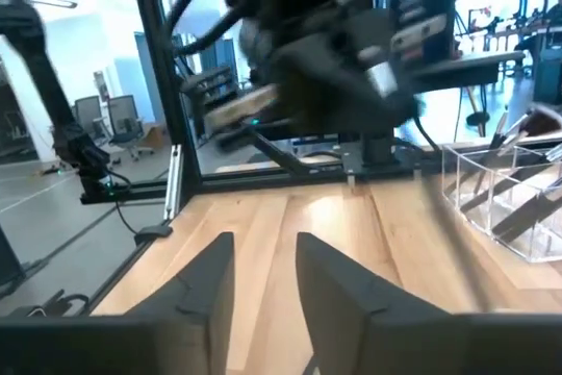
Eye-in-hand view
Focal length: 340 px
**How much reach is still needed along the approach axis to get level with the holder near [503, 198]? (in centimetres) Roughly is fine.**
24 centimetres ahead.

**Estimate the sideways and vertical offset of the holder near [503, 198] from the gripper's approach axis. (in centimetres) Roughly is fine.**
Move the gripper 28 centimetres right and 8 centimetres down.

